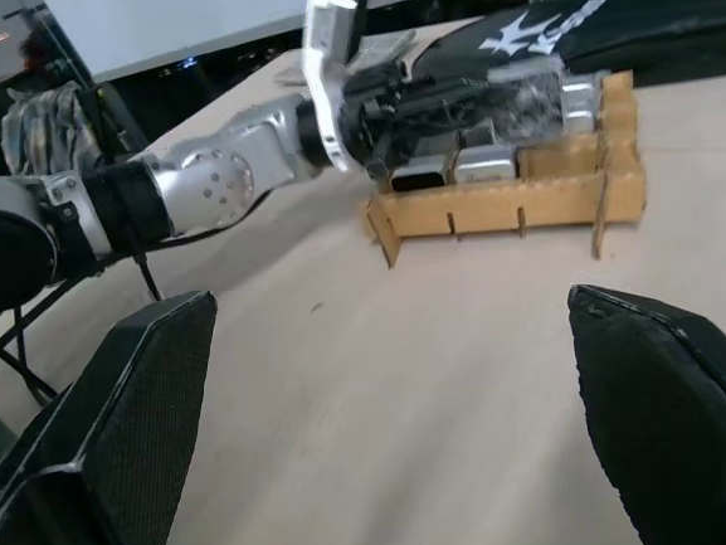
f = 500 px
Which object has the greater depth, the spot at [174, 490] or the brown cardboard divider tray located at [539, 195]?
Farther: the brown cardboard divider tray located at [539, 195]
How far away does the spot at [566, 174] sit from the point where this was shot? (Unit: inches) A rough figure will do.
It's roughly 12 in from the lens.
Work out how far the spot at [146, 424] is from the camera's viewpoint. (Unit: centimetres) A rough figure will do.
Estimated at 7 cm.
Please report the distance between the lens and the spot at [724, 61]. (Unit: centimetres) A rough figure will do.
Estimated at 40 cm.
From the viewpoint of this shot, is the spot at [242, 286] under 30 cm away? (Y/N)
N.
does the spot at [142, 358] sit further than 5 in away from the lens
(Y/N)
N.
